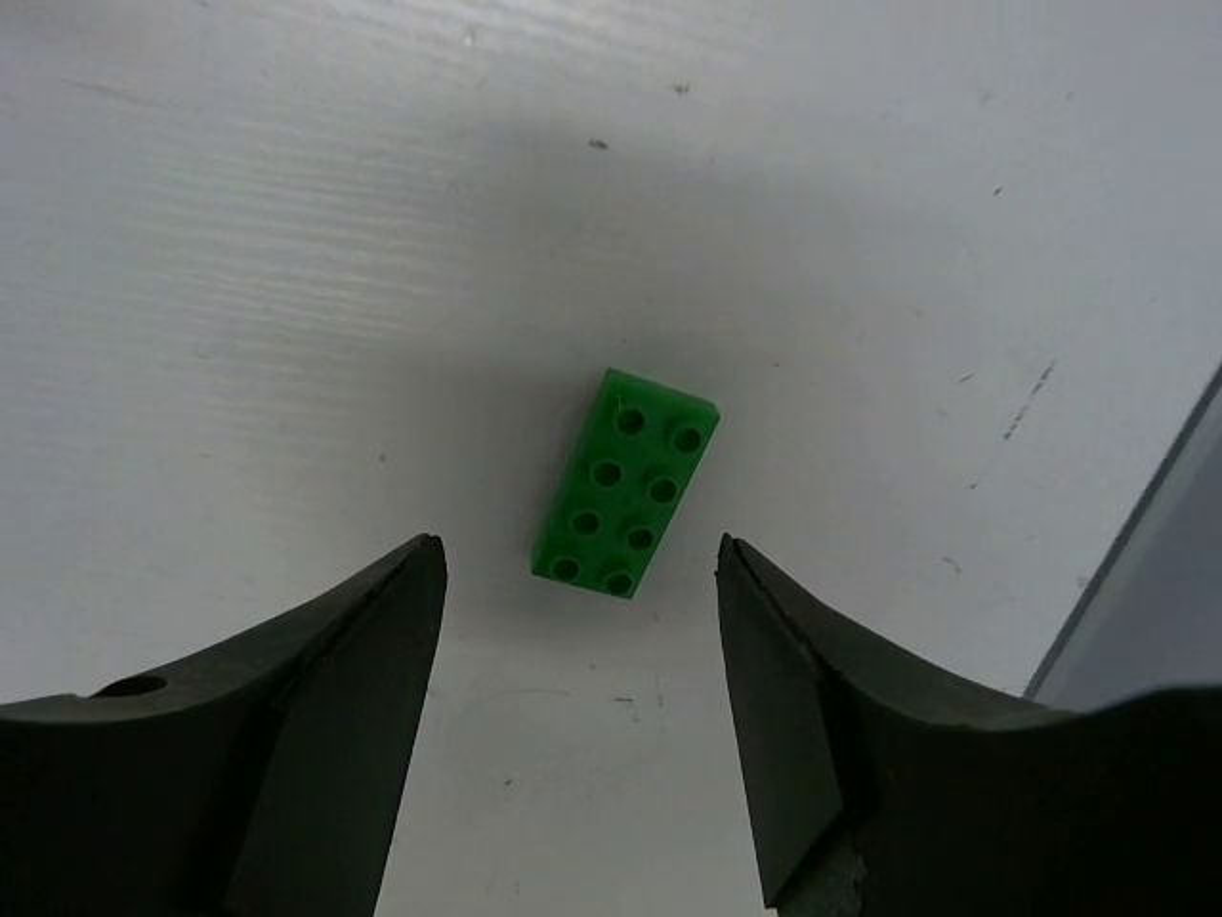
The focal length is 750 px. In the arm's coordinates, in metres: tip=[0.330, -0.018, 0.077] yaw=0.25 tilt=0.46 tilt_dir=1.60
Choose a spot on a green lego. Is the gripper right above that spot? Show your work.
Green lego: at (646, 434)
Where the gripper would land: (565, 436)
Gap right in the image ≈ 0.020 m
Gap up in the image ≈ 0.003 m
Image right, in the arm's axes = (cos(yaw), sin(yaw)) = (cos(0.25), sin(0.25)) = (0.969, 0.247)
Image up, in the arm's axes = (-sin(yaw), cos(yaw)) = (-0.247, 0.969)
Move = gap right × image right + gap up × image up = 0.020 × (0.969, 0.247) + 0.003 × (-0.247, 0.969) = (0.019, 0.008) m
Target = tip + move = (0.330, -0.018) + (0.019, 0.008) = (0.349, -0.010) m
Distance to move = √(0.019² + 0.008²) = 0.021 m
Lined up (within 0.02 m)? 0.021 ≥ 0.02, so no
